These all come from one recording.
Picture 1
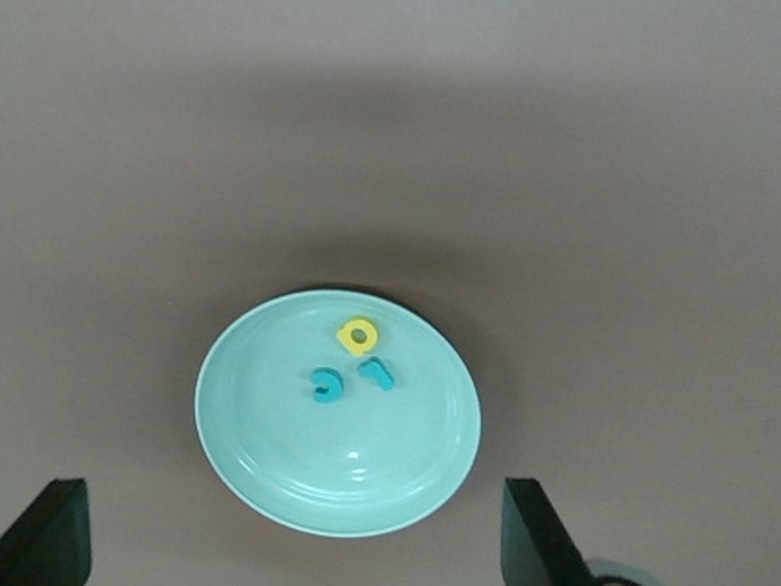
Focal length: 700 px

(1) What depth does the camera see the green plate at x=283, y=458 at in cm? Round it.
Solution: The distance from the camera to the green plate at x=283, y=458 is 52 centimeters.
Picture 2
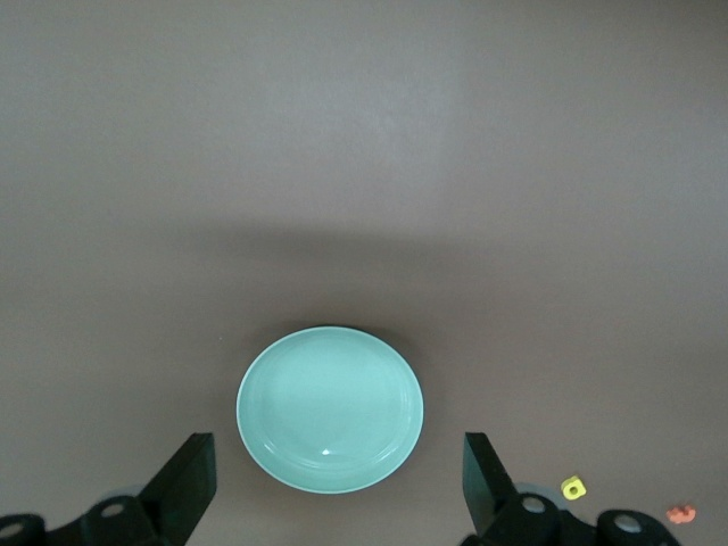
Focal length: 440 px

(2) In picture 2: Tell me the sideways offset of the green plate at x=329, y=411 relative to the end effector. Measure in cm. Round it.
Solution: The sideways correction needed to align the end effector with the green plate at x=329, y=411 is 3 centimeters to the left.
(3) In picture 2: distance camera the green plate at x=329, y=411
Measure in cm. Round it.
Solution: The camera sees the green plate at x=329, y=411 at a depth of 49 centimeters.
